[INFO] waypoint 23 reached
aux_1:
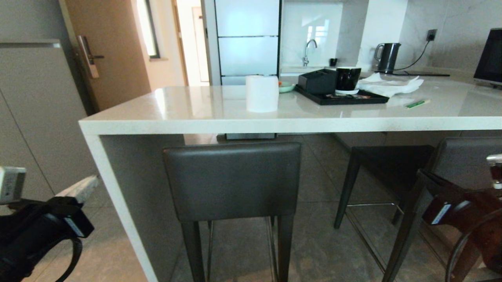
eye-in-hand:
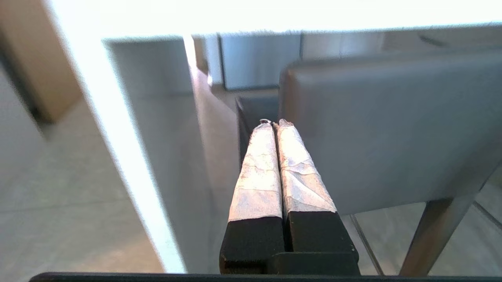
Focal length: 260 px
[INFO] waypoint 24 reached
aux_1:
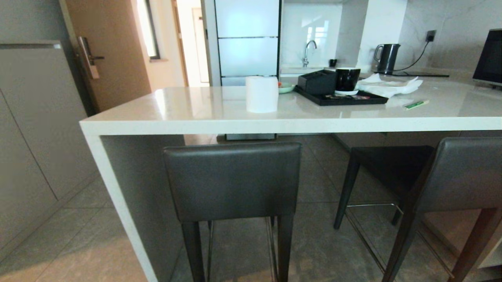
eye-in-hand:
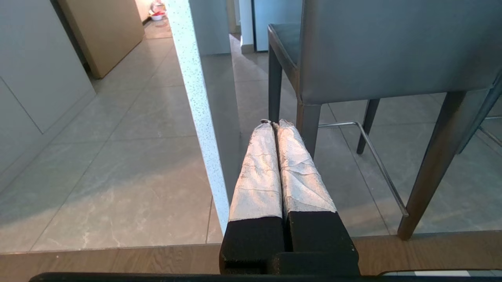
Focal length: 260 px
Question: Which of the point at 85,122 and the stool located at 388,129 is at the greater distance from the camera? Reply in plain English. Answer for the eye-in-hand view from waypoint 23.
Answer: the point at 85,122

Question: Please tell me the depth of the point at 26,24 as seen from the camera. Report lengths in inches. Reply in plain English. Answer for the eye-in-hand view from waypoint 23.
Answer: It's roughly 62.3 inches from the lens.

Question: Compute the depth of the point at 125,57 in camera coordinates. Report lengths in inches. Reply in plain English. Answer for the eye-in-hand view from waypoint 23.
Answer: It's 12.0 inches away.

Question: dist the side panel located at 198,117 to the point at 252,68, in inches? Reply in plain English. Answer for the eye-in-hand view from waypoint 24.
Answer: 58.7 inches

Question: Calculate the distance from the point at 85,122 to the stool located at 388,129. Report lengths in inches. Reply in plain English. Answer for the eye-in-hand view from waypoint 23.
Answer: Roughly 80.2 inches.

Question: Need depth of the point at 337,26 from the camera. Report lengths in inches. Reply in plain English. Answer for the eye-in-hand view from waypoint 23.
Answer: The point at 337,26 sits about 10.9 inches away.

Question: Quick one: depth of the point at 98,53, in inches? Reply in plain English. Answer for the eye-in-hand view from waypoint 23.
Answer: Its depth is about 10.8 inches.

